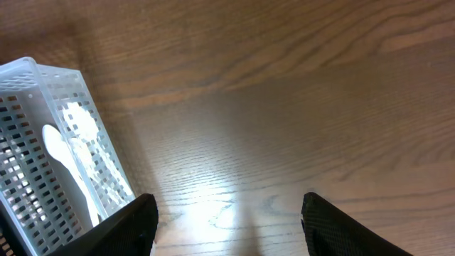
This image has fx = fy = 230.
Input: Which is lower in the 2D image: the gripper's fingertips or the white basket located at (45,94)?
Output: The gripper's fingertips.
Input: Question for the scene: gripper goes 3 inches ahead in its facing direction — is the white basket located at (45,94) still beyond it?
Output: Yes.
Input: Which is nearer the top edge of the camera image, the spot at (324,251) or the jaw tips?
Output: The jaw tips.
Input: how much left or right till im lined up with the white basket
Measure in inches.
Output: Left by 8.1 inches.
